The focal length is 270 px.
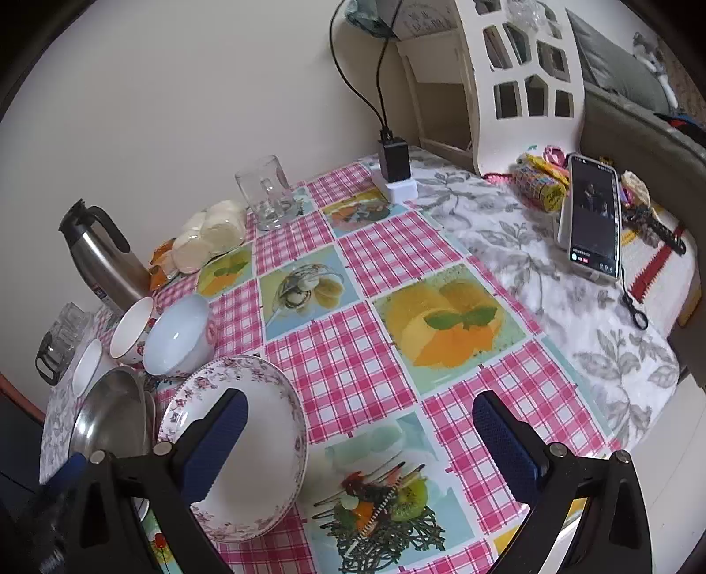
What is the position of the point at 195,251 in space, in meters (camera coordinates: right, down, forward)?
(-0.288, -0.106, 0.410)

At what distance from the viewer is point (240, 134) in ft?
1.521

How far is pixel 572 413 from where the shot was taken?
15.4 centimetres

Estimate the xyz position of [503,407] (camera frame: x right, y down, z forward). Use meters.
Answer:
(0.054, 0.035, 0.085)

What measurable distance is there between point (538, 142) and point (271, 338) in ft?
1.997

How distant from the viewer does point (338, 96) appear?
475mm

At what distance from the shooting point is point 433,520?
0.143 meters

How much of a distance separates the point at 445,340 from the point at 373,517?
161 mm

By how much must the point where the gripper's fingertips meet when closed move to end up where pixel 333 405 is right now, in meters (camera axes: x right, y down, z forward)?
(-0.022, 0.044, 0.095)

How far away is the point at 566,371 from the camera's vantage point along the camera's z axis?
0.582ft

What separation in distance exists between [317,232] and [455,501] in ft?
1.230

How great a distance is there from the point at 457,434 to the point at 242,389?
0.203 meters

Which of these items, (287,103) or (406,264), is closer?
(406,264)

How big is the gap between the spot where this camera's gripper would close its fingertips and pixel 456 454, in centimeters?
10.7

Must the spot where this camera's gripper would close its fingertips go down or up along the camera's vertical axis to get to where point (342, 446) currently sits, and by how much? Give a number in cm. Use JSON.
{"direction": "down", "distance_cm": 7.2}

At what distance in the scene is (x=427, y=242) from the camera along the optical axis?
1.062 ft

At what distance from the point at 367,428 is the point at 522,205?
37.3cm

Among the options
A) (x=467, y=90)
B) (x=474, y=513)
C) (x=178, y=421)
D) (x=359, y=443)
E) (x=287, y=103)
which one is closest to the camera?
(x=474, y=513)

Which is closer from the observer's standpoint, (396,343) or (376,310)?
(396,343)

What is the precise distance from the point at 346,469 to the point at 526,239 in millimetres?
321

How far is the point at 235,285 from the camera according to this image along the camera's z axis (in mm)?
368

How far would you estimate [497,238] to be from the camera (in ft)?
0.980

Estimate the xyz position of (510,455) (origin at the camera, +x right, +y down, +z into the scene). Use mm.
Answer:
(50, 47, 69)

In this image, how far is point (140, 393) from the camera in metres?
0.209

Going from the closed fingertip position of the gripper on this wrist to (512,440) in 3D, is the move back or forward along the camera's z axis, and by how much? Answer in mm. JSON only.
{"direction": "back", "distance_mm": 60}

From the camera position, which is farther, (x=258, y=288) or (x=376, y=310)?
(x=258, y=288)

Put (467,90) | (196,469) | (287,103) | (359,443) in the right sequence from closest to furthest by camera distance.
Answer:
1. (196,469)
2. (359,443)
3. (467,90)
4. (287,103)
